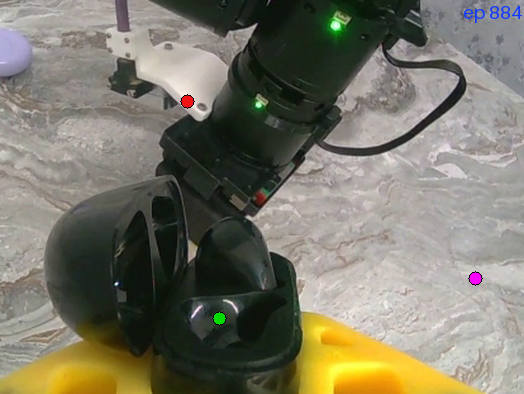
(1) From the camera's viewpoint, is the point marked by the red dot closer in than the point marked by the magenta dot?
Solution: Yes.
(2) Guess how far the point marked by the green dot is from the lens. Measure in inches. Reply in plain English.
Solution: I'd estimate 3.0 in.
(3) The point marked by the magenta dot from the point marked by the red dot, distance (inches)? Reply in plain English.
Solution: Around 11.3 in, point to point.
